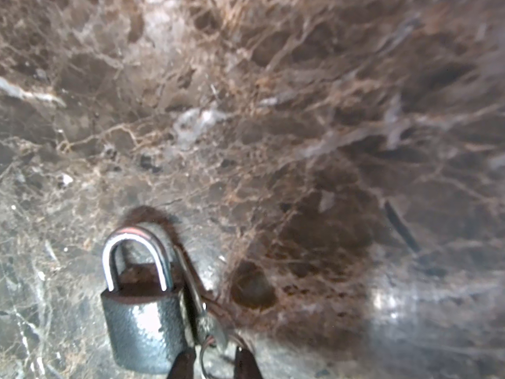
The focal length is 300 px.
how far the padlock at pixel (x=145, y=313) from gripper fingers
26 mm.

